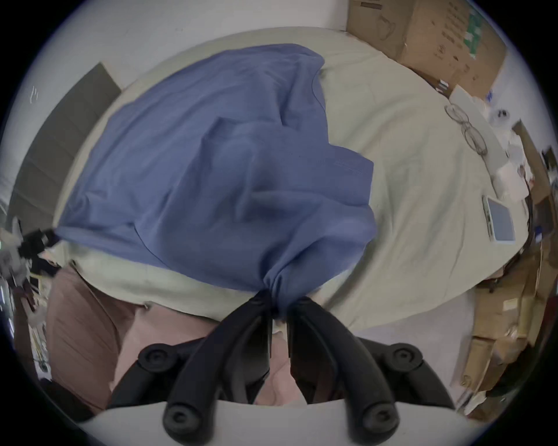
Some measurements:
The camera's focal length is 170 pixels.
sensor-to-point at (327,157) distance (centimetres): 14.2
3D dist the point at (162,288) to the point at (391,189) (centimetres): 25.7
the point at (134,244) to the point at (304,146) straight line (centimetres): 21.7
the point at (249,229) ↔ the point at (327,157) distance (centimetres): 9.6
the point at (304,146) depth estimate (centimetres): 14.5
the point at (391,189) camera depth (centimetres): 13.6
